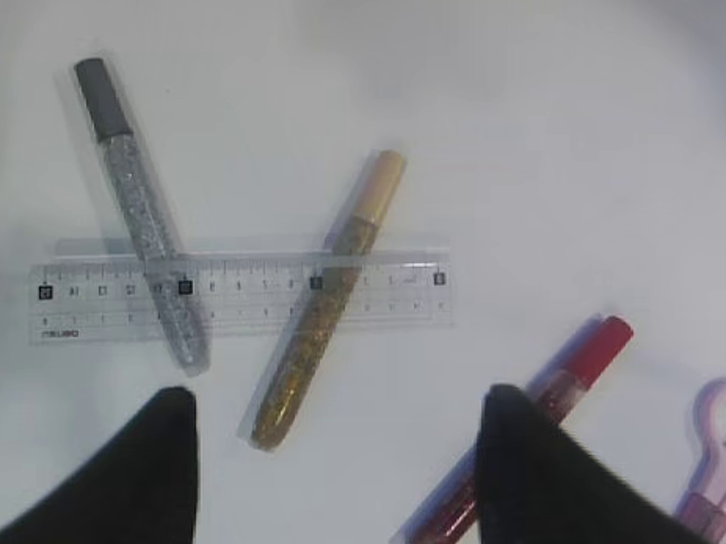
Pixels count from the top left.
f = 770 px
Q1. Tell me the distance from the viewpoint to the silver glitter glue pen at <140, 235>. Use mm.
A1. About 296 mm

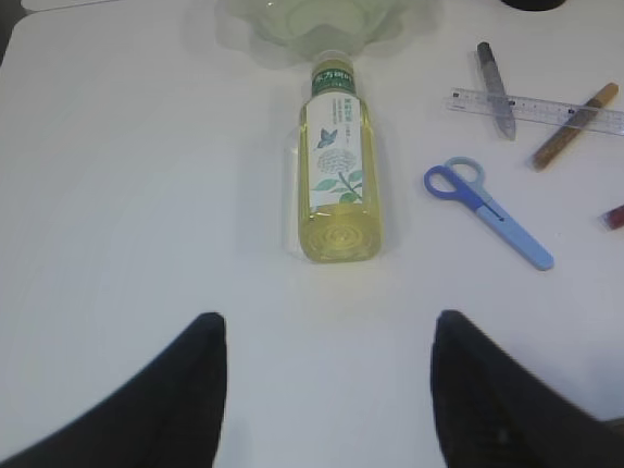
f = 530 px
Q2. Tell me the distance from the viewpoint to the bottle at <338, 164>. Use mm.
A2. About 388 mm

